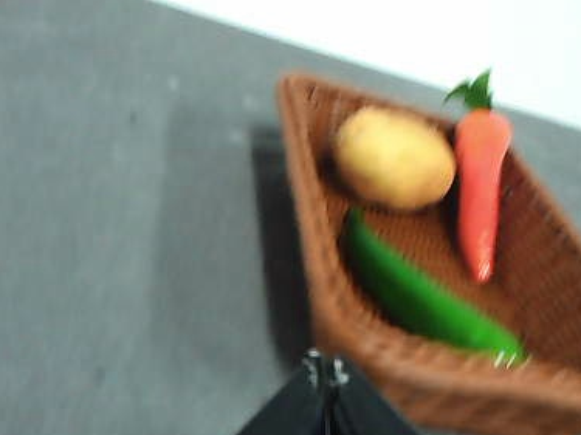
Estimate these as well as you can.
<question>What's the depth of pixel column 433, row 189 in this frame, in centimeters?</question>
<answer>46.0 centimeters</answer>
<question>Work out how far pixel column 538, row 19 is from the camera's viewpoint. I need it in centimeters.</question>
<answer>76.3 centimeters</answer>
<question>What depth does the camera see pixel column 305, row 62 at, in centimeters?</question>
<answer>71.4 centimeters</answer>
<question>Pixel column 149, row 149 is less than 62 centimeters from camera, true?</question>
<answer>Yes</answer>
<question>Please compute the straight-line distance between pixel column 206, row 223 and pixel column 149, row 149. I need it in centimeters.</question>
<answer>8.1 centimeters</answer>
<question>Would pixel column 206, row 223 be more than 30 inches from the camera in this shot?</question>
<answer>No</answer>
